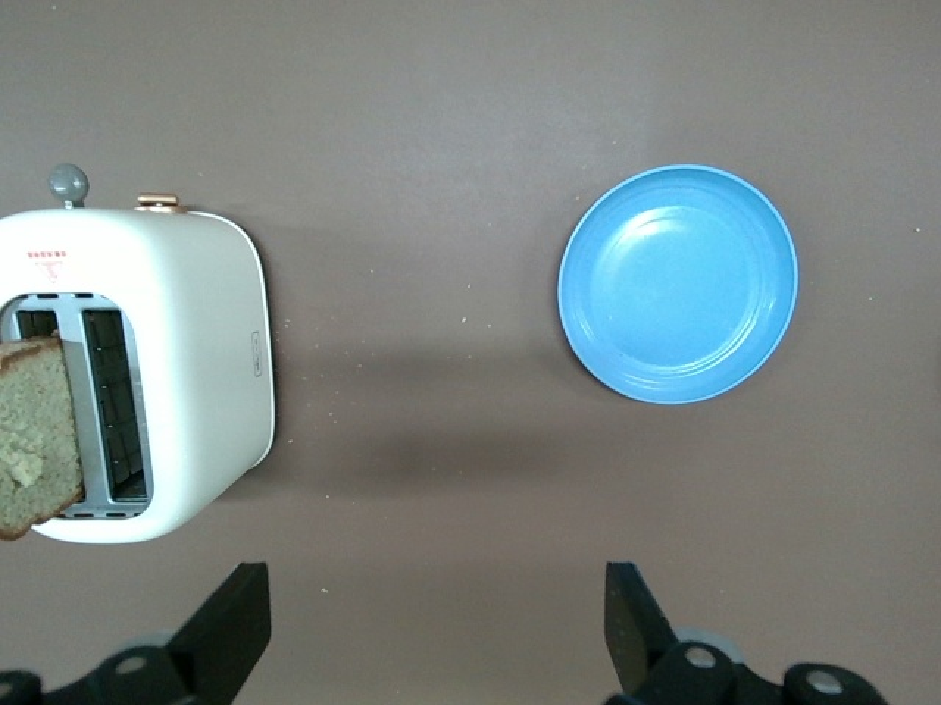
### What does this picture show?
It shows a toaster holding a slice of bread and an empty plate on a plain surface, with a gripper's two fingers at the bottom.

### lateral delta fingertips to the slice at pixel <40, 432>
(in centimetres) Answer in JSON. Count right as positive.
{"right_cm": -25}

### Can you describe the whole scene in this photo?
A white toaster with a slice of bread sticking out of one slot sits at the left on a grey-brown surface, with an empty blue plate to the right. Small crumbs are scattered across the surface. Two black gripper fingers reach in from the bottom edge.

### How far forward of the tool tip is the slice at pixel <40, 432>, along the tool axis? (in centimetres) Answer in JSON.
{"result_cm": 18}

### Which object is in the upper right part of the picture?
A round blue plate

